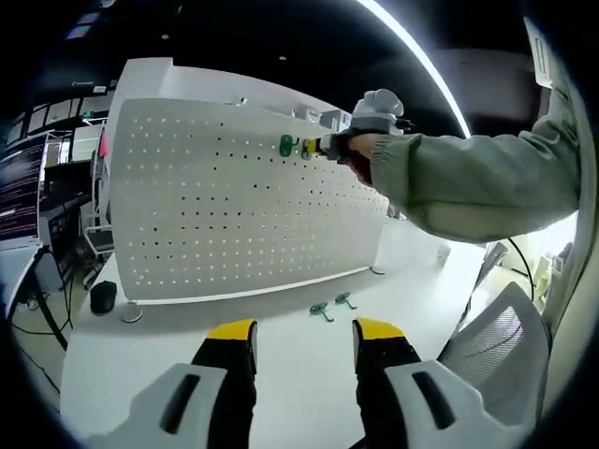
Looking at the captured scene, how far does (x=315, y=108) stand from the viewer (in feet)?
9.898

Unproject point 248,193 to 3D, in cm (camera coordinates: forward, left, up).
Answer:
(34.4, 9.8, 6.4)

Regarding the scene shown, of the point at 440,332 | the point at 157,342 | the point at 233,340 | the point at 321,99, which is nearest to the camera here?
the point at 233,340

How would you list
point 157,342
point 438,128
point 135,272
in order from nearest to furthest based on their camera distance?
point 157,342, point 135,272, point 438,128

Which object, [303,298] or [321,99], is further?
[321,99]

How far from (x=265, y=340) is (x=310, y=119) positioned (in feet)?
9.501

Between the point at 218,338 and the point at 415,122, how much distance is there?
4718mm

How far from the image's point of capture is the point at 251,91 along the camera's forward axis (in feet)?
7.718

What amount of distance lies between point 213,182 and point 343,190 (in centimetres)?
29.8

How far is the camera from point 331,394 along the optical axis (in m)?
0.194

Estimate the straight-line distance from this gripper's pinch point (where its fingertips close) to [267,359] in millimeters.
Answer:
195

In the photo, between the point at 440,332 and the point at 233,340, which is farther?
the point at 440,332

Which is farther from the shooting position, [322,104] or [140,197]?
[322,104]

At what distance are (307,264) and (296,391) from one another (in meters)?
0.307

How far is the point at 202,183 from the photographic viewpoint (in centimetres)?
29.2

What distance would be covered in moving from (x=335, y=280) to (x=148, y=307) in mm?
466

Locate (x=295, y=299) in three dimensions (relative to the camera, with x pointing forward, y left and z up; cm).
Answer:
(41.6, 1.7, -15.6)

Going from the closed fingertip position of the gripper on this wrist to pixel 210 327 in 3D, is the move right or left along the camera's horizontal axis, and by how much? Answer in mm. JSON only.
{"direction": "left", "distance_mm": 156}

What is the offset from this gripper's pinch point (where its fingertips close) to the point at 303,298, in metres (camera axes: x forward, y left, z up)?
(0.301, -0.004, -0.107)

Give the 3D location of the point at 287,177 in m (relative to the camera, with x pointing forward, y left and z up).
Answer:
(0.377, 0.030, 0.100)

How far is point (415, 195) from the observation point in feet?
0.627

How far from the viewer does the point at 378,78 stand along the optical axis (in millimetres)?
2163

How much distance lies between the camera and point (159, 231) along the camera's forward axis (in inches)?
10.61

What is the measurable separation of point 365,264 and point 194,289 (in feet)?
1.667

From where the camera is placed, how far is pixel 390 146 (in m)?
0.199

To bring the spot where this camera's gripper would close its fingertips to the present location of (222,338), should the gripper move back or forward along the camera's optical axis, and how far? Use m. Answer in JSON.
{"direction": "back", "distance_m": 0.043}

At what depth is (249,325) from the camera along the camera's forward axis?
96 mm
